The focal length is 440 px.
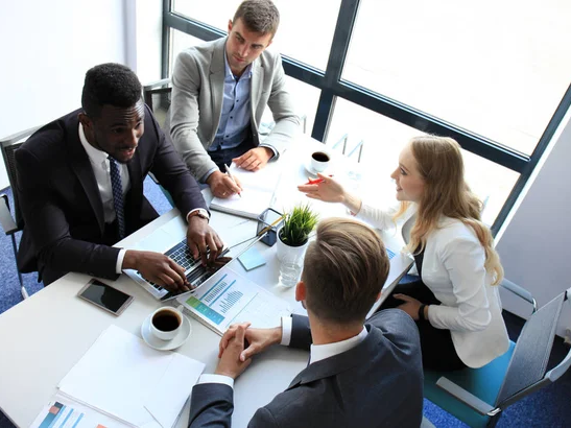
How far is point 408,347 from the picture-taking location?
1.07 m

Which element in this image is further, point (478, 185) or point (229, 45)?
point (478, 185)

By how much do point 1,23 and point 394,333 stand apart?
2.54m

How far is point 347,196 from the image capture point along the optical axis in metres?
1.80

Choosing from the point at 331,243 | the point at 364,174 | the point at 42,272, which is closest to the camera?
the point at 331,243

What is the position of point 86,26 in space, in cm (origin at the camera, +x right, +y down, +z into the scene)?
(-129, -121, 284)

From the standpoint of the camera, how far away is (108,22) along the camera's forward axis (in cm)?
300

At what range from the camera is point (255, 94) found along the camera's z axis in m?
2.33

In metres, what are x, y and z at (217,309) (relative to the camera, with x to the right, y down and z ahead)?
(-0.21, 0.29, 1.33)

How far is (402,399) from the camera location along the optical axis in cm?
99

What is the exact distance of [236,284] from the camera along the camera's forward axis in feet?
4.68

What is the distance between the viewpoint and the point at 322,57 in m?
2.80

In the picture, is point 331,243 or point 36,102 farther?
point 36,102

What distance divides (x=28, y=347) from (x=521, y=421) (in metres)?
2.12

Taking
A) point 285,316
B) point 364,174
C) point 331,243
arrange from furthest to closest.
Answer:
point 364,174 > point 285,316 > point 331,243

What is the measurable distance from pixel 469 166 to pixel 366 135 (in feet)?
2.21

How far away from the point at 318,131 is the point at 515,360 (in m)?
1.91

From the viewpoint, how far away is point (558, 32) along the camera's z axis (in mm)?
2131

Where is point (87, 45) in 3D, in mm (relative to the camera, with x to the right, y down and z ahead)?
(-1312, -1115, 2898)

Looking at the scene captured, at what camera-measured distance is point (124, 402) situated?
1052 mm

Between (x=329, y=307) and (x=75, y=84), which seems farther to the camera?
(x=75, y=84)

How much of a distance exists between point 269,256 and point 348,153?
1085 mm

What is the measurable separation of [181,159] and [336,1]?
1461 millimetres
